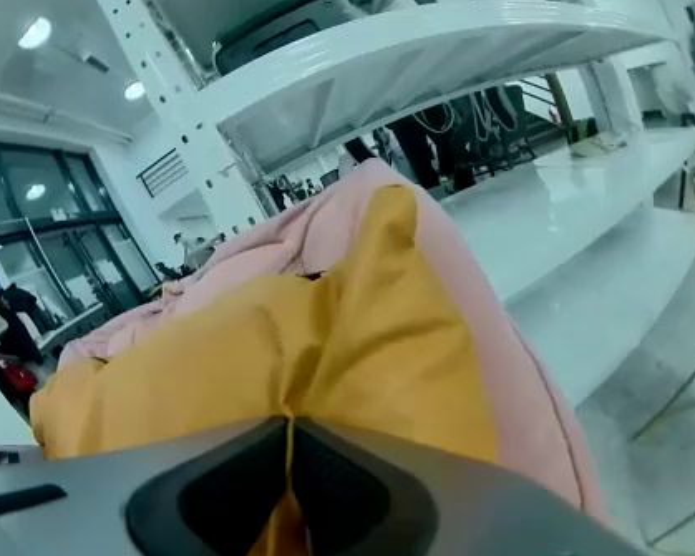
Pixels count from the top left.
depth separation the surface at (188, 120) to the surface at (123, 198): 3.67m
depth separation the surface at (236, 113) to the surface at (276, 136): 0.21m
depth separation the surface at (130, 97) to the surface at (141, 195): 1.15m
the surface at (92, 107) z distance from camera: 2.63m
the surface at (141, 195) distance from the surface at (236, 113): 6.27m
